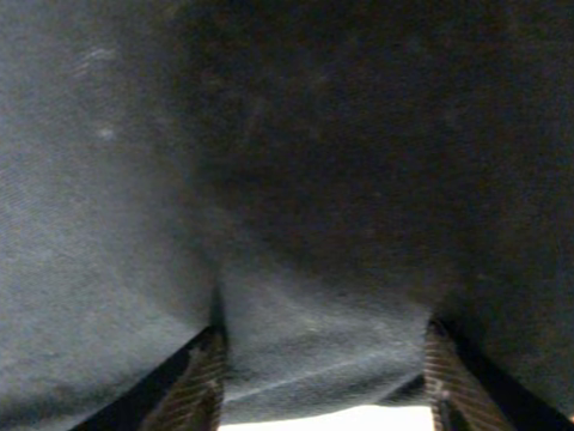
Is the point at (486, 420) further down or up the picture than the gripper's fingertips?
down
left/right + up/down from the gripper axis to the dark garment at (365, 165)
right: 1.0 centimeters and up: 4.4 centimeters
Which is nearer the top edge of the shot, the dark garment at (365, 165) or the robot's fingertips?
the dark garment at (365, 165)
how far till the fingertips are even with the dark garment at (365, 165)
1.3 centimeters
